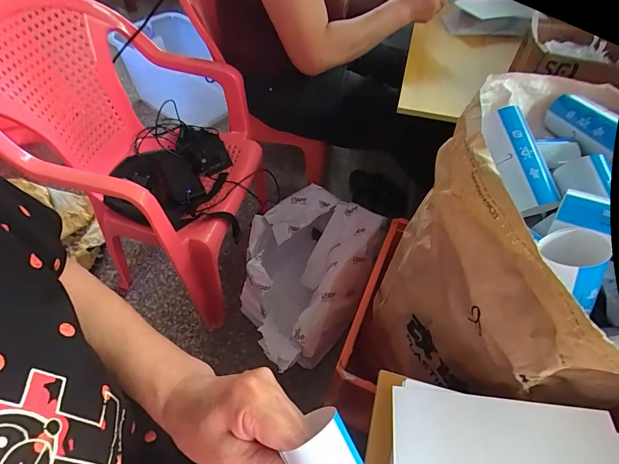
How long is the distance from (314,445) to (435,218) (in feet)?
0.985

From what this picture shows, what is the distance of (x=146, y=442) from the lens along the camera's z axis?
312 millimetres

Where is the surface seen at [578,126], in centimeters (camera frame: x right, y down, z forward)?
(32.9, -13.0, 43.2)

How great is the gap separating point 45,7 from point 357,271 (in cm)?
85.8

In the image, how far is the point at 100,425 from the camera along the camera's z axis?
214 millimetres

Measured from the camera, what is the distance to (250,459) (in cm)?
21.9

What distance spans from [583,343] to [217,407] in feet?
0.856

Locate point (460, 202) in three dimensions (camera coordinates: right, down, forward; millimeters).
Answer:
(155, -31, 363)

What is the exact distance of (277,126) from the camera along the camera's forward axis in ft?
3.274

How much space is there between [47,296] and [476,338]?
1.232ft

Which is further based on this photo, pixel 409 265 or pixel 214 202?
pixel 214 202

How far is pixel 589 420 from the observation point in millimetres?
303

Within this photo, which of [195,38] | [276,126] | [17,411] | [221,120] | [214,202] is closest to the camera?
[17,411]

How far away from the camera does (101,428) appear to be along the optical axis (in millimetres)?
215

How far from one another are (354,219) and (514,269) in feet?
2.168

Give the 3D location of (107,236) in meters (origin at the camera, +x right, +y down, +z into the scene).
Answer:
(-0.479, 0.011, 0.836)

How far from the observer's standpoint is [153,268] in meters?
1.100

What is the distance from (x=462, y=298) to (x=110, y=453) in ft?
1.094

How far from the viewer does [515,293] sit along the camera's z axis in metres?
0.321

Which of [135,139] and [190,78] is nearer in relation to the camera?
[135,139]

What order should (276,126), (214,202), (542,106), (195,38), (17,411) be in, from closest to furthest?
(17,411)
(542,106)
(214,202)
(276,126)
(195,38)

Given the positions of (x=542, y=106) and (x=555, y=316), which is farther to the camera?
(x=542, y=106)

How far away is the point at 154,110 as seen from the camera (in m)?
1.595
